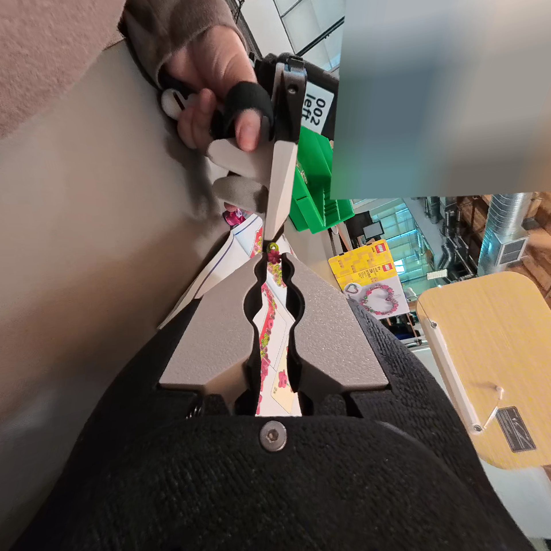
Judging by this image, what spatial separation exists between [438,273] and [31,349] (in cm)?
534.5

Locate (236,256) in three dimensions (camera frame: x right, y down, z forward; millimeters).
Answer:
(-36, -17, 209)

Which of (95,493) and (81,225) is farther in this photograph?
(81,225)

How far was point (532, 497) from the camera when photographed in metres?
3.989

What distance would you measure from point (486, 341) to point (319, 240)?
1.330ft

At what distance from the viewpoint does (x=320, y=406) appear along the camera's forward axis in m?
0.059

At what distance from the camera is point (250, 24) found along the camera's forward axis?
13.374 feet

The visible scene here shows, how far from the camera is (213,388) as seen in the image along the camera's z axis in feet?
0.212

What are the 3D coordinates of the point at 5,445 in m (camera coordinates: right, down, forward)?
(-0.081, 0.051, 0.069)

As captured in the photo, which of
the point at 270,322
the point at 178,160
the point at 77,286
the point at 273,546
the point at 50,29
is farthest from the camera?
the point at 270,322

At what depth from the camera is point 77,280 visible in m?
0.099

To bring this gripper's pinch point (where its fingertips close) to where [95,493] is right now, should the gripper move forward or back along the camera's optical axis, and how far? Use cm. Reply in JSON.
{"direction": "back", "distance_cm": 11.1}

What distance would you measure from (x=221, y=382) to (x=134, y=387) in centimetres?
2.4

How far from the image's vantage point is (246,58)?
0.552 feet

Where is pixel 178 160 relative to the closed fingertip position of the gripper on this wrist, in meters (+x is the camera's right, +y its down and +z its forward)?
(-0.078, -0.079, 0.033)

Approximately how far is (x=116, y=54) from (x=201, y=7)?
68 millimetres

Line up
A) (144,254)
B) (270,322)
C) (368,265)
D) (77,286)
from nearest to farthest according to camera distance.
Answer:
(77,286)
(144,254)
(270,322)
(368,265)

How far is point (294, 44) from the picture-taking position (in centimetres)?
456.4

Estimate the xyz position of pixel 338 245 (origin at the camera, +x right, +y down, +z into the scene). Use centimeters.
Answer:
(23.6, -11.2, 86.2)

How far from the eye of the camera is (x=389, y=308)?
634 mm

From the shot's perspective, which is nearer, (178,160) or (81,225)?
(81,225)

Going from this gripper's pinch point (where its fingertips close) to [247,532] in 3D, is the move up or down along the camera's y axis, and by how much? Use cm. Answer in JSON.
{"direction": "down", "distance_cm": 5.6}

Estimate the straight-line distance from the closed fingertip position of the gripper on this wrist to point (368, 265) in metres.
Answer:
0.468

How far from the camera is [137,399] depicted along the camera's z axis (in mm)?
61

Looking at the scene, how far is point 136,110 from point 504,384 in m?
0.693

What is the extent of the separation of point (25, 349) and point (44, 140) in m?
0.093

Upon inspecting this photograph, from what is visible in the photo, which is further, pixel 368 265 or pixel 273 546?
pixel 368 265
